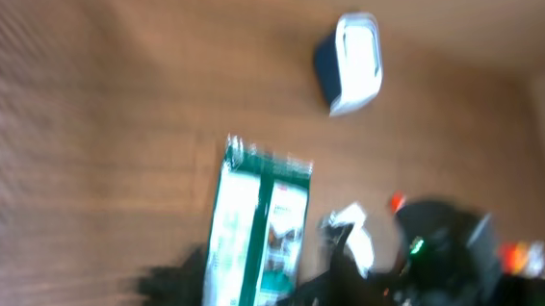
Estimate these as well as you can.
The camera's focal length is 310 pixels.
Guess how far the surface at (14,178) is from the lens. Roughly 0.305 m
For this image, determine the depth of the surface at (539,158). Roughly 0.735 m
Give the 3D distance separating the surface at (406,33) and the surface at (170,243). Roughly 0.585 m
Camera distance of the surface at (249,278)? Roughly 0.378 m
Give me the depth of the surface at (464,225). Roughly 0.236 m
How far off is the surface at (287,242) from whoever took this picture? Roughly 0.413 m
